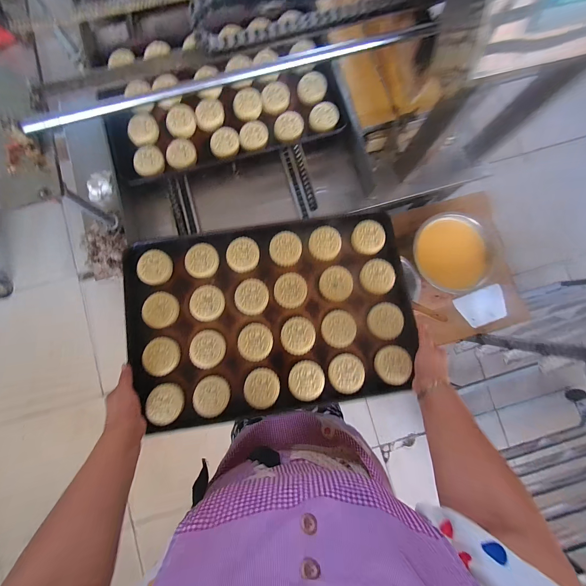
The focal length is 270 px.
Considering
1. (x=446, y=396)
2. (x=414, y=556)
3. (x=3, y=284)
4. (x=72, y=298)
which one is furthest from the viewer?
(x=72, y=298)

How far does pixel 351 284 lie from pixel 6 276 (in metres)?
1.687

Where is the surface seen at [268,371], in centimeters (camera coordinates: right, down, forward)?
(-5.1, 16.1, 55.2)

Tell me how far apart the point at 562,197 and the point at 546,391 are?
1.173 meters

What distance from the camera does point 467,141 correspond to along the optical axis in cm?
76.2

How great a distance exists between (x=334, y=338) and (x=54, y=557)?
491mm

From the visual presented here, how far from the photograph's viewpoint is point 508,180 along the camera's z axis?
1.859m

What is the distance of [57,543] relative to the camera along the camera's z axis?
30.4 cm

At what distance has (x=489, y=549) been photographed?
0.812 feet

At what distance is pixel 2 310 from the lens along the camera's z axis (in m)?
1.314

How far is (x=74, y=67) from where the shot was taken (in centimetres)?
72.0

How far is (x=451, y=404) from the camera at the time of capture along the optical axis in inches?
17.68

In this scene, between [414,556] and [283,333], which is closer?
[414,556]

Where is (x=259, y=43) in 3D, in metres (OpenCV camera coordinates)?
(-0.067, -0.486, 0.511)

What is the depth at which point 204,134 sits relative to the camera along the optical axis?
27.78 inches

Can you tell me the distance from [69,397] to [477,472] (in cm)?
221.0

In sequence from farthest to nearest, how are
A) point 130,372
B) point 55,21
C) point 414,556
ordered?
point 55,21, point 130,372, point 414,556

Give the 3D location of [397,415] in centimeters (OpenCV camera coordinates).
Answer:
(51.4, 60.7, 136.8)

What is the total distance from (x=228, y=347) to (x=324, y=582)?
0.419m

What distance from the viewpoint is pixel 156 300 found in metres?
0.561

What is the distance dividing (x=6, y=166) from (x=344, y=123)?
2.373 feet

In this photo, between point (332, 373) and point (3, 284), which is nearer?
point (332, 373)

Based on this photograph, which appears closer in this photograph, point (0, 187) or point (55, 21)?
point (0, 187)
